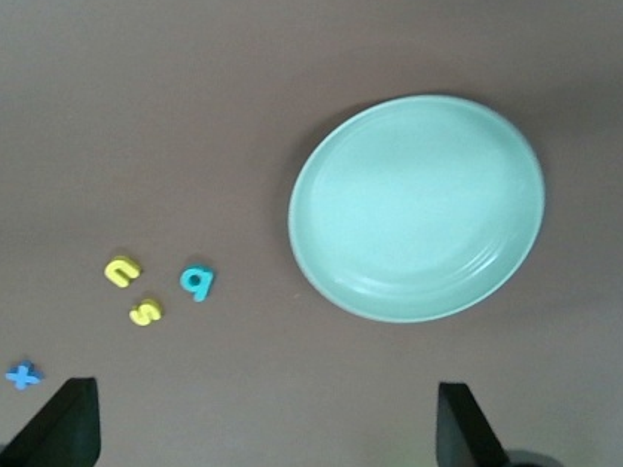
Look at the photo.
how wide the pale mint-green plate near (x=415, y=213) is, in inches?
~7.8 inches.
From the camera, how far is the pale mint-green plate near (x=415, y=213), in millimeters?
~470 millimeters.
